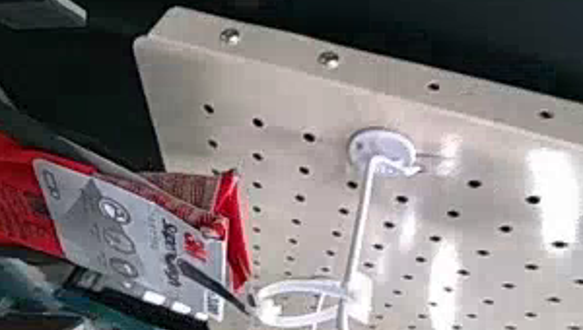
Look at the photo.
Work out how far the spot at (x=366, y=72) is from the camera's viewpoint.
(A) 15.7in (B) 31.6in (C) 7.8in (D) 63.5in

(C) 7.8in

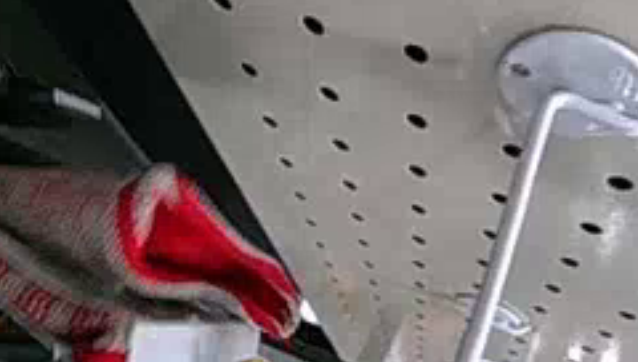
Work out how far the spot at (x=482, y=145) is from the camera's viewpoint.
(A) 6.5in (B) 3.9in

(A) 6.5in

